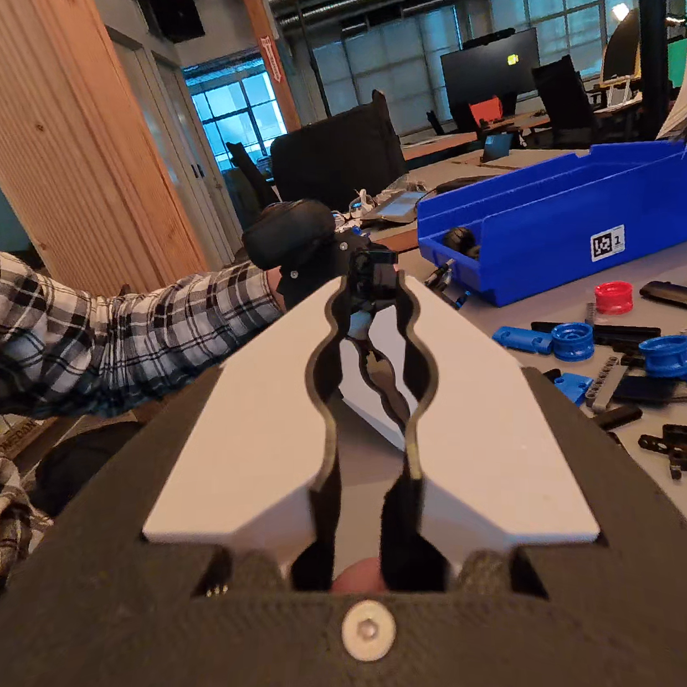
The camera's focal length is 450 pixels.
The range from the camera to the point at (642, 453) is twenty-five centimetres.
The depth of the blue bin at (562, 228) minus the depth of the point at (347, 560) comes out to nineteen centimetres.
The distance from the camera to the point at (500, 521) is six centimetres.
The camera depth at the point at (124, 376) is forty-two centimetres.
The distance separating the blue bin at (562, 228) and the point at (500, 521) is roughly forty-five centimetres.
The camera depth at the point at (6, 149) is sixty-three centimetres.
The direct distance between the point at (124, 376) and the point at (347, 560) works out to twenty-eight centimetres.
